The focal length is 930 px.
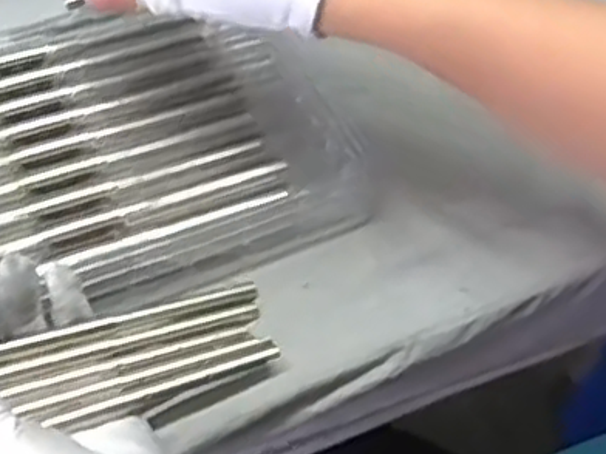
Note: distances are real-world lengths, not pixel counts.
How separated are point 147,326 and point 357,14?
0.551 ft

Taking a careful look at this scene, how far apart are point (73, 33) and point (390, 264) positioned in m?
0.22

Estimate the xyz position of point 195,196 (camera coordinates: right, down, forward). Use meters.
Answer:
(-0.053, -0.015, 0.453)

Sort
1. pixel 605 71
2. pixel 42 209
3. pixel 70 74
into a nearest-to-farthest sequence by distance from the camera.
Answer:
1. pixel 605 71
2. pixel 42 209
3. pixel 70 74

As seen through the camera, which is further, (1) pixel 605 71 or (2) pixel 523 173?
(2) pixel 523 173

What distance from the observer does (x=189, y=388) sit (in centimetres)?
39.8

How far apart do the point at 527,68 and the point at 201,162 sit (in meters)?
0.16

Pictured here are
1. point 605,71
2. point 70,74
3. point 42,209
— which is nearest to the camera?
point 605,71

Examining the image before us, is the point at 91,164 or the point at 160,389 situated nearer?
the point at 160,389

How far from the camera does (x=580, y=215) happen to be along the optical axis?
1.580 ft

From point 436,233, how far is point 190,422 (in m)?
0.16

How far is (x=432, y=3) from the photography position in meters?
0.40

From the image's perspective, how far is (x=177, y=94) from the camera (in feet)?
1.59

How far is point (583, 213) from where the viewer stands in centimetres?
48.2

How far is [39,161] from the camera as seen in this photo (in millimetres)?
451

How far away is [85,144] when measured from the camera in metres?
0.46

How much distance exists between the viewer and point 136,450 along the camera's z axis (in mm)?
370

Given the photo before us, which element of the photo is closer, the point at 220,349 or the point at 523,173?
the point at 220,349

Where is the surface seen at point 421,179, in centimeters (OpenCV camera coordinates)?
(6.2, -2.5, 49.2)

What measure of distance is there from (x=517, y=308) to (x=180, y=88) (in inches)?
8.06

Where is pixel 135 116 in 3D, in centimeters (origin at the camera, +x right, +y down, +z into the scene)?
(-8.6, -5.7, 47.3)

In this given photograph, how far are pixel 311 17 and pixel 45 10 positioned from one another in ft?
0.72

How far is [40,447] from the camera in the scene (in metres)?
0.34
